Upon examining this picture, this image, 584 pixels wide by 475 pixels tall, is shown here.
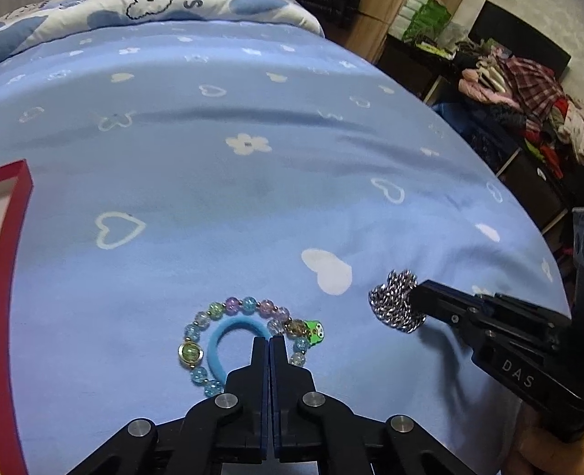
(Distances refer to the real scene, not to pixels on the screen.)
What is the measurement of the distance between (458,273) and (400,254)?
6.3 centimetres

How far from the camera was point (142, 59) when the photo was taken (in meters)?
0.35

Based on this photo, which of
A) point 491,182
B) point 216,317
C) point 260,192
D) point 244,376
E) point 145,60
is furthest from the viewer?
point 491,182

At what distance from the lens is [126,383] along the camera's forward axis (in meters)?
0.10

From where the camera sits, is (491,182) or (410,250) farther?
(491,182)

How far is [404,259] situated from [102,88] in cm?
39.4

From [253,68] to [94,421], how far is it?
0.48 m

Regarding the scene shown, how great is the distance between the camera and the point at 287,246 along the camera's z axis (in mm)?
182

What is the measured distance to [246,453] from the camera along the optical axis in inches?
2.19

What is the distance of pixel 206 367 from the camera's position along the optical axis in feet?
0.38

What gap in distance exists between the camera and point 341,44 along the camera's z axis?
1.75 metres

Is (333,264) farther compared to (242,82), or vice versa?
(242,82)

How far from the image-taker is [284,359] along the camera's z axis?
0.10 m

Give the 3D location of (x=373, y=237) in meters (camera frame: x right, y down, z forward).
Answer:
(0.062, -0.001, 0.211)

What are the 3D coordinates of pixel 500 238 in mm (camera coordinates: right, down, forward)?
(262, -8, 283)

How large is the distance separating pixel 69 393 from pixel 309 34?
1022mm

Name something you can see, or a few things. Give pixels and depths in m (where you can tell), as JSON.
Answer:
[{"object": "blue bedsheet", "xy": [218, 180], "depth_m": 0.208}, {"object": "blue hair tie", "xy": [220, 342]}, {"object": "beaded bracelet", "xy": [250, 308]}]

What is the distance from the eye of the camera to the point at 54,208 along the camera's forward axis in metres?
0.15
